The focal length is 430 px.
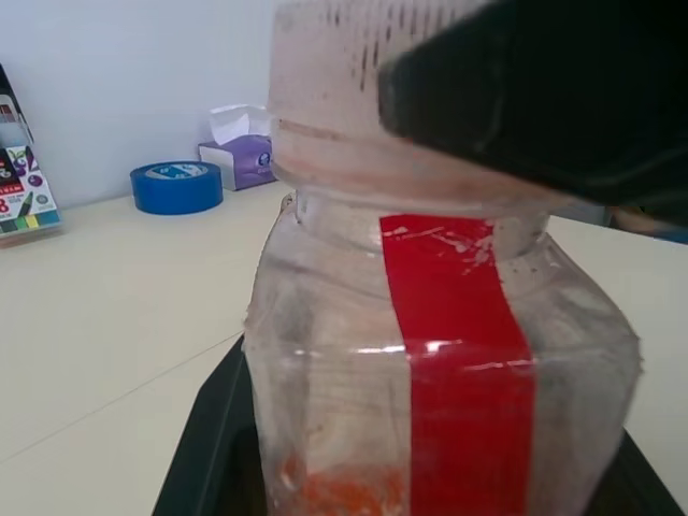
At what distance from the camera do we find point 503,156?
0.200 ft

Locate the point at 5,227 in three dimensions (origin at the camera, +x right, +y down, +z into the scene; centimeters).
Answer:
(-35.5, -3.5, 43.9)

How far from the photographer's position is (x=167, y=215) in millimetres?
550

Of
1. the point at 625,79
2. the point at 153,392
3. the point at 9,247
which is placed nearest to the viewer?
the point at 625,79

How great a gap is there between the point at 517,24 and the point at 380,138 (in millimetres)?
25

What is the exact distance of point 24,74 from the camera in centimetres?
48.4

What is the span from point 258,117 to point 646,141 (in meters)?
0.703

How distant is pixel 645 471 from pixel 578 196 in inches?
1.57

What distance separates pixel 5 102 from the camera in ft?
1.506

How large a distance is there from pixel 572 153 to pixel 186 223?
0.524 metres

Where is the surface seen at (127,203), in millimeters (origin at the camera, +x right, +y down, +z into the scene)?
(-302, -79, 587)

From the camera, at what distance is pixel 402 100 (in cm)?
6.5

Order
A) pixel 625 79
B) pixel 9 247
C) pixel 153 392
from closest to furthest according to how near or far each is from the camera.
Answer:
pixel 625 79
pixel 153 392
pixel 9 247

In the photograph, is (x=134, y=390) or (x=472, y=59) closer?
(x=472, y=59)

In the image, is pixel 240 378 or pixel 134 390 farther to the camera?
pixel 134 390

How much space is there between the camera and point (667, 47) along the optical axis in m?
0.055

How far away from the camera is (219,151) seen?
64.1 cm

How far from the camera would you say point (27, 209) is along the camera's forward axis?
453 millimetres

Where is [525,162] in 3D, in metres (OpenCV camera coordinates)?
(0.026, -0.014, 0.060)

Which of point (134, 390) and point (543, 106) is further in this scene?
point (134, 390)

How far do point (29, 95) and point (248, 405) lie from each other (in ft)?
1.968

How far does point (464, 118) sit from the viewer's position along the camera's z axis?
0.201ft
